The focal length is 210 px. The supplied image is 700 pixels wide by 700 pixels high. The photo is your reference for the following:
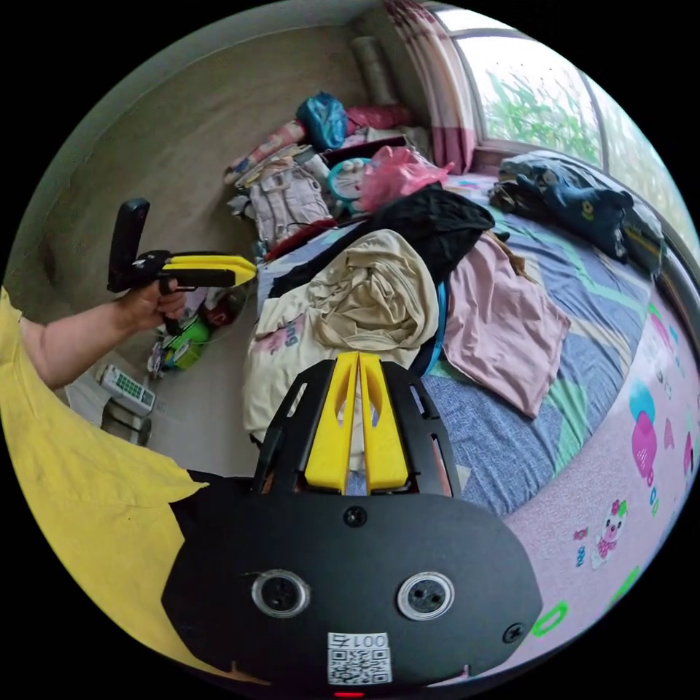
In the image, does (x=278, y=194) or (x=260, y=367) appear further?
(x=278, y=194)

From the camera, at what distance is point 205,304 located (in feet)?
5.416

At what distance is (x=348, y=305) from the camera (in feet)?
0.981

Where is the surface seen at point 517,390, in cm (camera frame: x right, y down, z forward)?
(22.9, 4.6, 22.8)

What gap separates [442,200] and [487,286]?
189 mm

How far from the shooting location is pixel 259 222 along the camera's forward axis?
0.743 metres

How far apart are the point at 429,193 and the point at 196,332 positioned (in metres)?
2.232

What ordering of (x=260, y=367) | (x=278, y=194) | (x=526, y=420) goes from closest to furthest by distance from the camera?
1. (x=526, y=420)
2. (x=260, y=367)
3. (x=278, y=194)

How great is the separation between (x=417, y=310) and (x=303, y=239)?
745 millimetres

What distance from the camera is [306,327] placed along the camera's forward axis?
1.046 feet

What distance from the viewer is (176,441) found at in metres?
1.374

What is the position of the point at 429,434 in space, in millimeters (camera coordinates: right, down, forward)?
(29, 29, 71)

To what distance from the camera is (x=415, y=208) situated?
30.4 cm

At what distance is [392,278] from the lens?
0.884 ft

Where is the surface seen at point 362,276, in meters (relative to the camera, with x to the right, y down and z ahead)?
(0.015, -0.120, 0.295)

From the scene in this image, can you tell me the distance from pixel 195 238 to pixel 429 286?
196.6 centimetres

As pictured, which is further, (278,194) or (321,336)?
(278,194)

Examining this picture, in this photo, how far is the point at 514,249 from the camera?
392 millimetres

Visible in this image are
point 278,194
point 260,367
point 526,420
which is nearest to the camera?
point 526,420

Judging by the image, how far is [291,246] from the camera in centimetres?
79.2

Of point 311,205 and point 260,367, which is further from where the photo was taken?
point 311,205

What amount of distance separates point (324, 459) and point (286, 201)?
100.3cm

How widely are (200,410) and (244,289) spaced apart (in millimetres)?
1226
